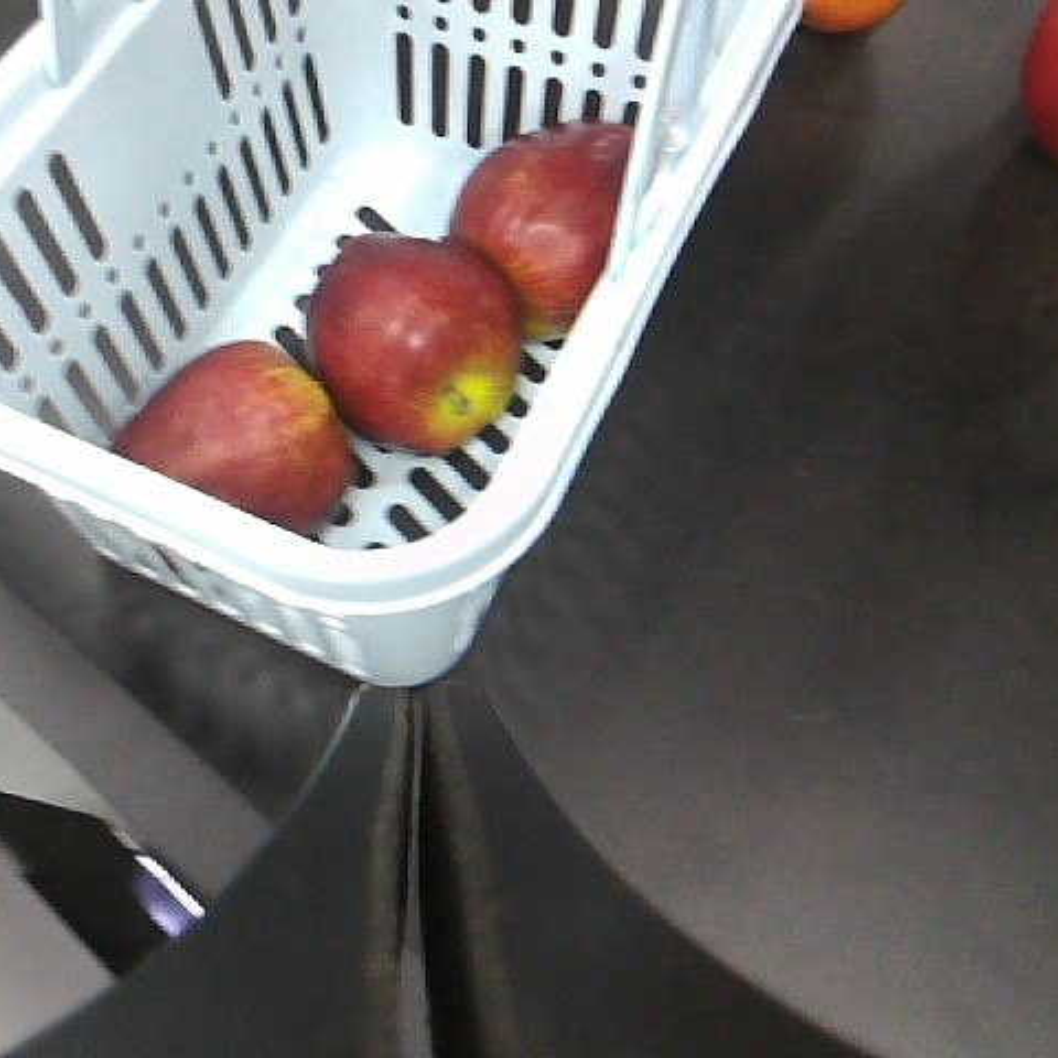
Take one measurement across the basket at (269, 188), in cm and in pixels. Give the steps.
Actual size ≈ 19.5 cm
Edge pixels: (3, 57), (627, 366)
Size in the image = √((627 − 3)² + (366 − 57)²) = 696 px
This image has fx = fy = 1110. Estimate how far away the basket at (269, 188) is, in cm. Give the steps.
Distance = focal length × actual size / size in the image = 1110 × 19.5 / 696 = 31.1 cm
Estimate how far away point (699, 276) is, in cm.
43.4
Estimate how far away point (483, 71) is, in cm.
45.1
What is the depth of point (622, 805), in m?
0.337
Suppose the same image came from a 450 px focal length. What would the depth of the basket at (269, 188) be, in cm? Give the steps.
Distance = focal length × actual size / size in the image = 450 × 19.5 / 696 = 12.6 cm
